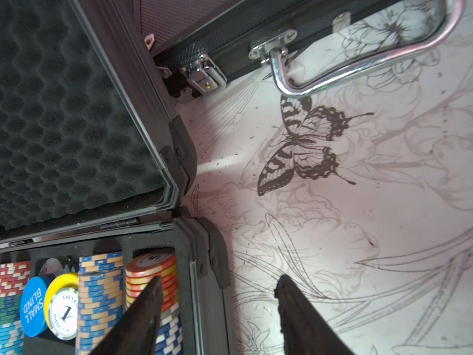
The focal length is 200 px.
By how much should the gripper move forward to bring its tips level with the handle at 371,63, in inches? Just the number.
3.3

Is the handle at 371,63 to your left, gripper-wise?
no

